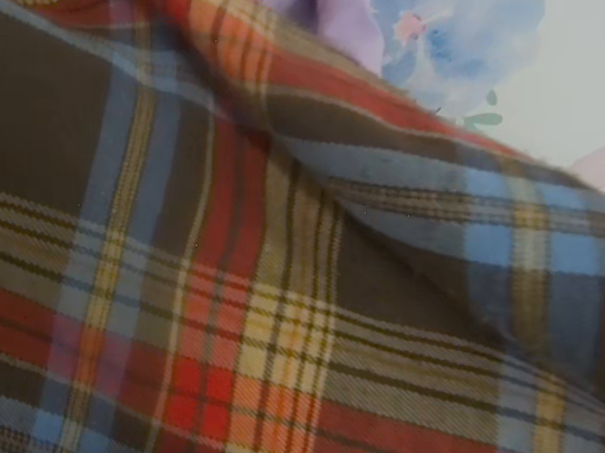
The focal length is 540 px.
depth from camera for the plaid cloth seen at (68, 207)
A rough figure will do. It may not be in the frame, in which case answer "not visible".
roughly 11 cm
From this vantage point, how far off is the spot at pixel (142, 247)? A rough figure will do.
roughly 11 cm
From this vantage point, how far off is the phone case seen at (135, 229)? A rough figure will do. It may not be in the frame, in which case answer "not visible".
not visible
